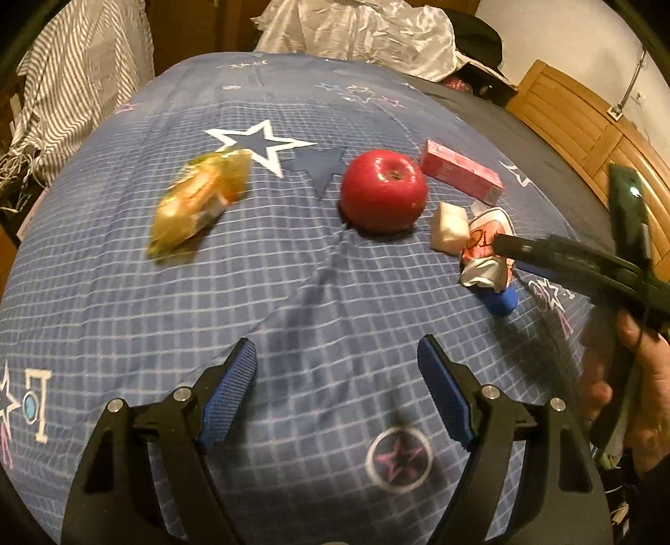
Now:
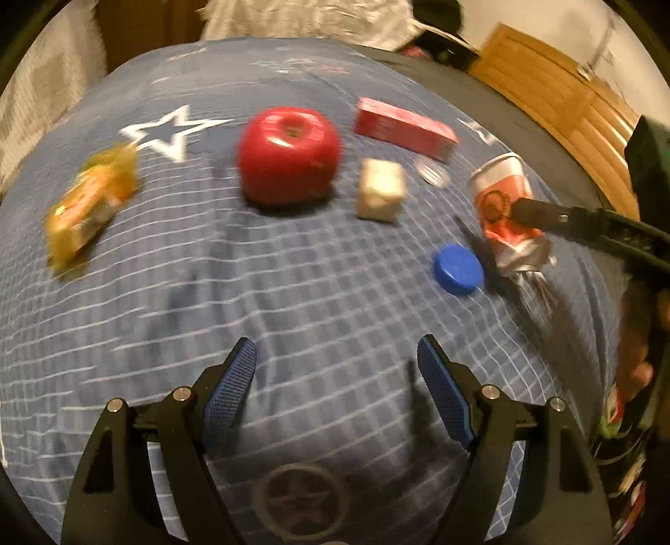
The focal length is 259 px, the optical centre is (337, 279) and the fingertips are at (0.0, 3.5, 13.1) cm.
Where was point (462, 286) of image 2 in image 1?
[504, 309]
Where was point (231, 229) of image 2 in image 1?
[344, 245]
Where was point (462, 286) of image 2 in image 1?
[505, 309]
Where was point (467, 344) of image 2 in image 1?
[501, 356]
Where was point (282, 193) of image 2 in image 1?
[381, 222]
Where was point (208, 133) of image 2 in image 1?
[298, 152]
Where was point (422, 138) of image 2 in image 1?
[476, 183]
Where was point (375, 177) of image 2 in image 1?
[448, 218]
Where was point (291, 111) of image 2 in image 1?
[392, 156]
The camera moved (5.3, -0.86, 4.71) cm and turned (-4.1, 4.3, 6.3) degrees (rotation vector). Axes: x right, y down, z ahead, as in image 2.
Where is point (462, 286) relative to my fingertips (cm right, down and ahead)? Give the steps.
Same point in image 1: (504, 309)
Lens distortion: too large to triangulate
Estimated depth ≈ 15.7 cm
Right of the camera ≈ 8.3 cm
Down from the camera ≈ 0.5 cm
From the fingertips = (right, down, depth) − fingertips = (8.3, 0.5, 15.7) − (0.0, 3.5, 13.1) = (8.3, -3.0, 2.6) cm
Would closing now pinch that exact spot? no
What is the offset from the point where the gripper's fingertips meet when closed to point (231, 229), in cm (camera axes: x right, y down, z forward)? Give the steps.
Same point in image 1: (344, 245)
Lens distortion: too large to triangulate
Estimated depth ≈ 15.3 cm
Right of the camera ≈ -6.7 cm
Down from the camera ≈ -3.1 cm
From the fingertips = (right, down, depth) − fingertips = (-6.7, -3.1, 15.3) − (0.0, 3.5, 13.1) = (-6.7, -6.6, 2.2) cm
Would closing now pinch that exact spot? no
